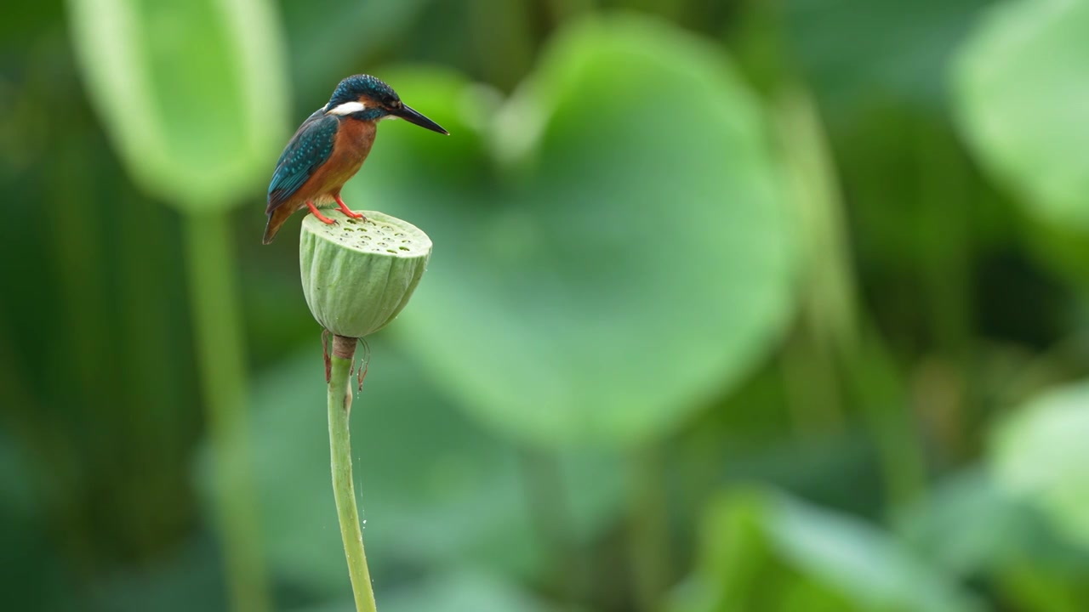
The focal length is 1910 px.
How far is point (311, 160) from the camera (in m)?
1.243
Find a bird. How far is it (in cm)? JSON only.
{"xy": [333, 148], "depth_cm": 121.5}
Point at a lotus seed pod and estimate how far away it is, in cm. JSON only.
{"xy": [361, 270], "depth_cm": 111.0}
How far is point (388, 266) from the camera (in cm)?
110.7
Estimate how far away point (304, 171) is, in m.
1.244
